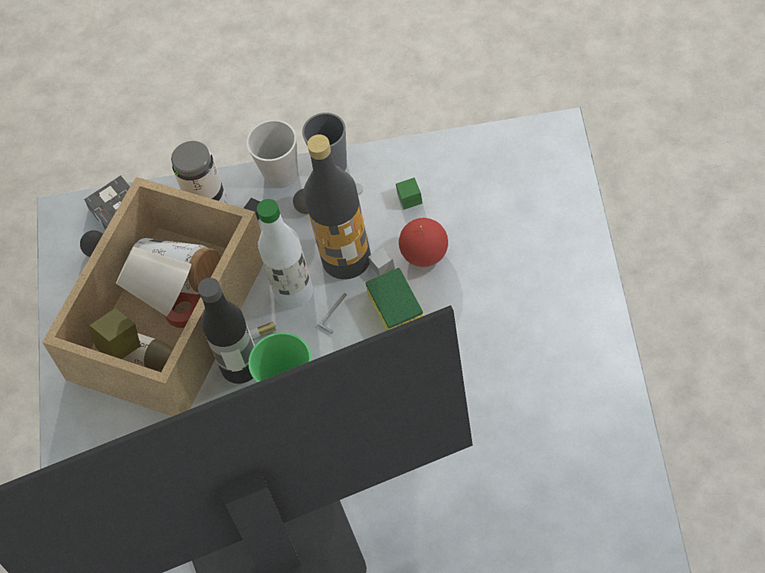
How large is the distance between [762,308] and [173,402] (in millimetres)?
1556

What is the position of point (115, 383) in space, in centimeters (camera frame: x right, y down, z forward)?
(-38.6, 14.1, 227.5)

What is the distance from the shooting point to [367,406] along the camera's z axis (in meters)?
1.906

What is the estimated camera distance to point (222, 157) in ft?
12.107

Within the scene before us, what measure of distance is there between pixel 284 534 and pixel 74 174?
186.2 centimetres

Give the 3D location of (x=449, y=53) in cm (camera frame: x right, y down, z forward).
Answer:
(16.0, -55.9, 377.4)

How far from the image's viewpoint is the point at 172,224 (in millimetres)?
2435

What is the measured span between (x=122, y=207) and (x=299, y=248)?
11.30 inches

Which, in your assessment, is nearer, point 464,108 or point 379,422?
point 379,422

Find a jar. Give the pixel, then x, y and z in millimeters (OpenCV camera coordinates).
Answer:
[197,171], at (-277, -173, 2360)

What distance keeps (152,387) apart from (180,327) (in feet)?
0.545

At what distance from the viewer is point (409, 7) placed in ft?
12.659

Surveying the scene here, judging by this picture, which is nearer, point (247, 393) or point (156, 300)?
point (247, 393)

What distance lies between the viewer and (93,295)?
2.327m

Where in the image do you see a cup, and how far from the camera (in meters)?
[274, 152], 2.490 meters

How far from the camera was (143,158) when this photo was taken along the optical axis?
12.186 feet

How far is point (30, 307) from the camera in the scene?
353.8cm

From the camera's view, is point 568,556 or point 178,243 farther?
point 178,243

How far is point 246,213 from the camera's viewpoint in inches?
91.36
